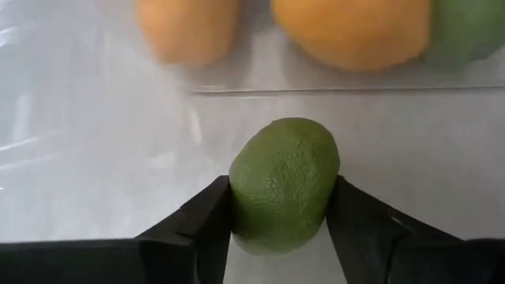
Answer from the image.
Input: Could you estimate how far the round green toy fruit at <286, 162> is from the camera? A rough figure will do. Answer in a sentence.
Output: From the viewpoint of this photo, the round green toy fruit at <286, 162> is 9 cm away.
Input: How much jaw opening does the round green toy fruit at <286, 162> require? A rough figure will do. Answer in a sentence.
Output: The breadth of the round green toy fruit at <286, 162> is about 4 cm.
